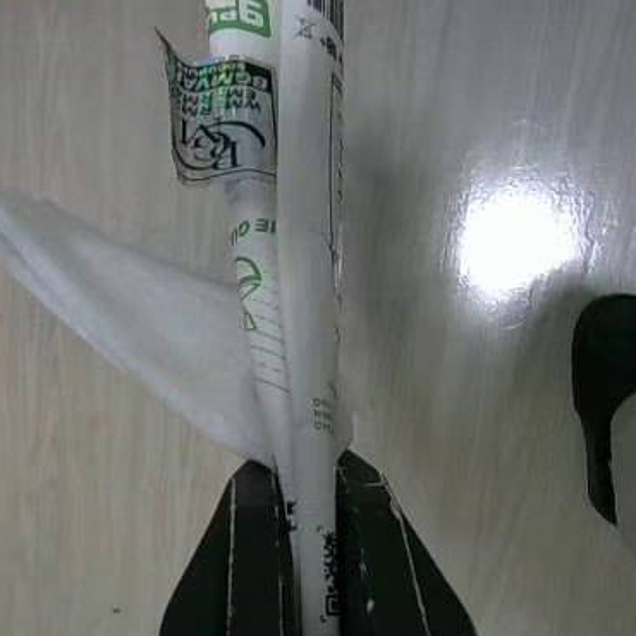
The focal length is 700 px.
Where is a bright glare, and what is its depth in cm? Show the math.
Position in the image: (516, 229)
Opposite edges: (493, 193), (533, 279)
Apparent size = √((533 − 493)² + (279 − 193)²) = 95 px
Physical size ≈ 7.7 cm
Distance = focal length × physical size ÷ apparent size = 700 × 7.7 ÷ 95 = 56.7 cm
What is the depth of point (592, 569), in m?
0.59
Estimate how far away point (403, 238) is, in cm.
58.6
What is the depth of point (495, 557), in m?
0.61
